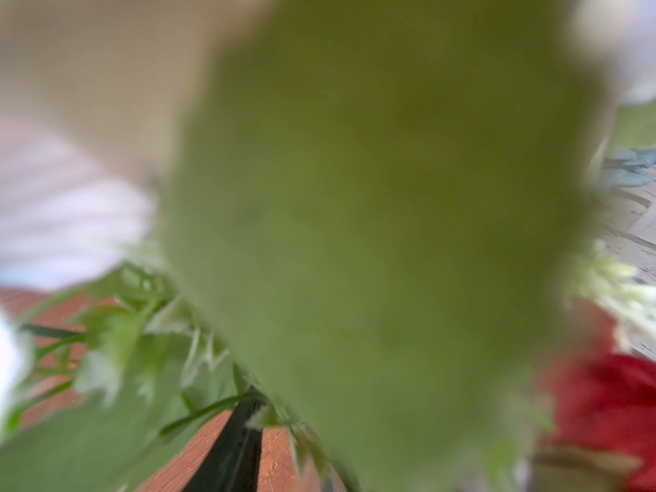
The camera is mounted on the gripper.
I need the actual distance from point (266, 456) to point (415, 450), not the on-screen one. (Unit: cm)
29.1 cm

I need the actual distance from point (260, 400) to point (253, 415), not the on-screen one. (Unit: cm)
1.1 cm

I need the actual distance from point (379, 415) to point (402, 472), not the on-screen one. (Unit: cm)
1.7 cm

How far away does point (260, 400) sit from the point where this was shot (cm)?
8.8 cm

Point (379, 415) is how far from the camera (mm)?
84 mm

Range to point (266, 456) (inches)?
11.5 in

